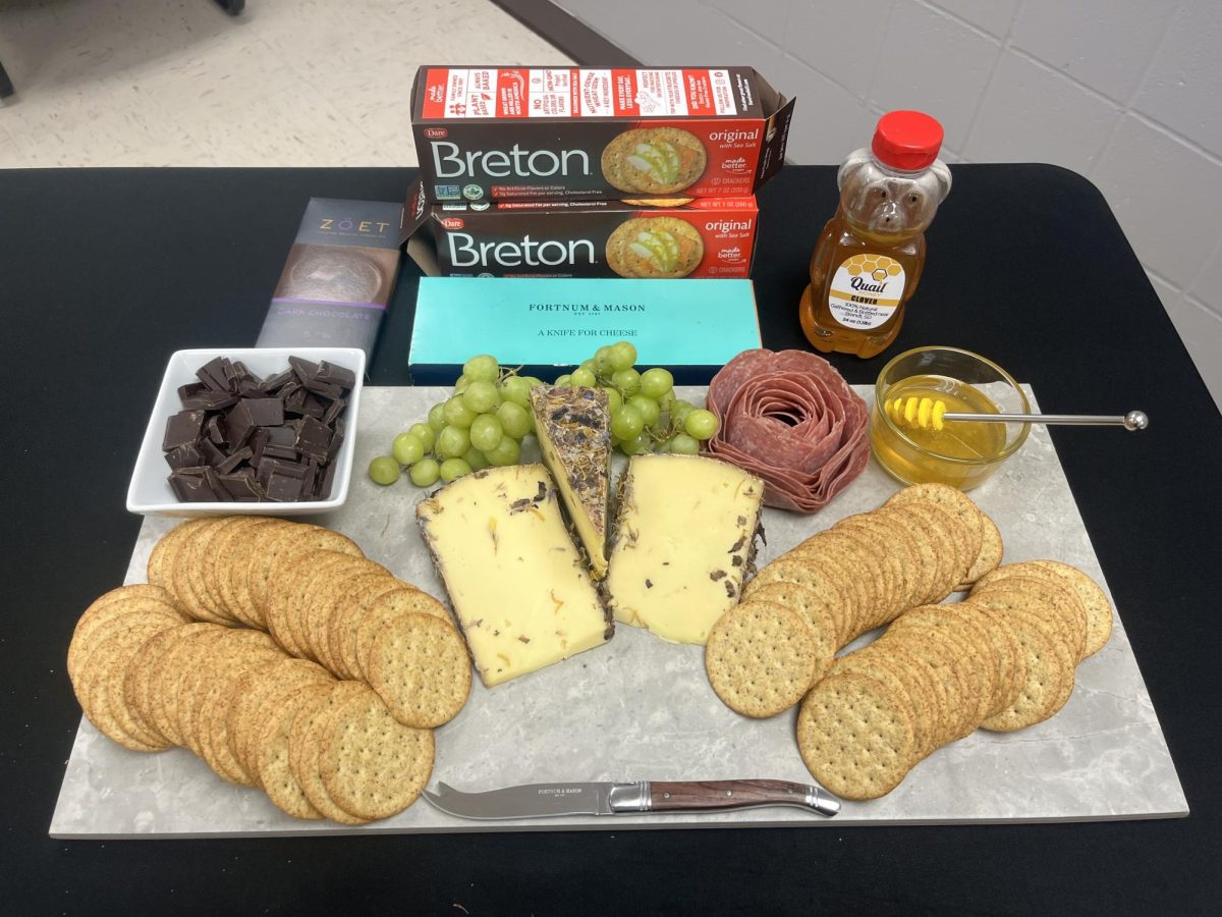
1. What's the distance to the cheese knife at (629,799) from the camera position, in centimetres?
62.1 cm
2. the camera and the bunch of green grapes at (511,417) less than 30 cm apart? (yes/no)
no
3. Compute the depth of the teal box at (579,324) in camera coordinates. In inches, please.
30.8 in
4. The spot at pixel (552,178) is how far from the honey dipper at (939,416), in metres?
0.283 m
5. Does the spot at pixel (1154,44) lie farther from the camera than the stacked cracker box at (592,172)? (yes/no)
yes
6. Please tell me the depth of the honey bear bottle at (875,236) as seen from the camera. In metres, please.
0.731 m
